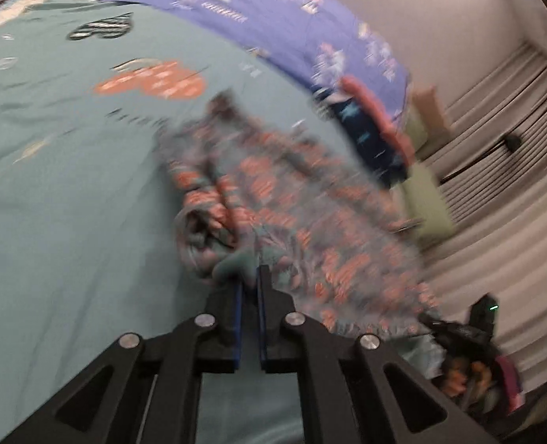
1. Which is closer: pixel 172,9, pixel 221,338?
Pixel 221,338
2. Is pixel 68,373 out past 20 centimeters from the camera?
Nope
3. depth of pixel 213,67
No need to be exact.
33 centimeters
